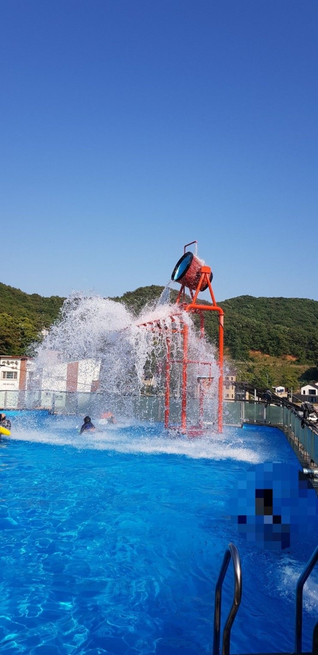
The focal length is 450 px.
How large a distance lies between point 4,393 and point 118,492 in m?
15.9

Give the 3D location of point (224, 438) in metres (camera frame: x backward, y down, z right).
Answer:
(-18.09, 4.49, 2.67)

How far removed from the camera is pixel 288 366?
74188 millimetres

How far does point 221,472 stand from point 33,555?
6715 mm

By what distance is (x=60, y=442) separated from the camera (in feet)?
53.9

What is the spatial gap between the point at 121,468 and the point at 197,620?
25.7 feet

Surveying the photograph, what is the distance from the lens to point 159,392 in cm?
2992

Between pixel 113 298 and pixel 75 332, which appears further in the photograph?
pixel 113 298

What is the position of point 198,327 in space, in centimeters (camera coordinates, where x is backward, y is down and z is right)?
(-6084, -6, 542)

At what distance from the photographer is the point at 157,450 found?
49.5 ft

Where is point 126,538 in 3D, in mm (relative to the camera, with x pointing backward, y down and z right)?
(-7395, 3484, -531)

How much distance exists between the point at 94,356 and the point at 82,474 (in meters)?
11.7

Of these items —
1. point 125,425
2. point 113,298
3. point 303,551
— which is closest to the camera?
point 303,551

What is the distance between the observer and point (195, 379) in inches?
791

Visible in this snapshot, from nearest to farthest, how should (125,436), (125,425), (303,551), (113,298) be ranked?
(303,551)
(125,436)
(125,425)
(113,298)

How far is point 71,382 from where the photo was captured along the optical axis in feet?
107

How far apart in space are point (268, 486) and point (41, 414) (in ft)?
70.9

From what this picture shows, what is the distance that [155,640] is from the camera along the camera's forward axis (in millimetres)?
4660

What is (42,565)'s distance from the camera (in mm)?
6277

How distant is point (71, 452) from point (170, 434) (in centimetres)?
489

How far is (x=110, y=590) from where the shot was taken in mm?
5684

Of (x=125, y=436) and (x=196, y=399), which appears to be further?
(x=196, y=399)

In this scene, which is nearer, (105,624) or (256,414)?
(105,624)
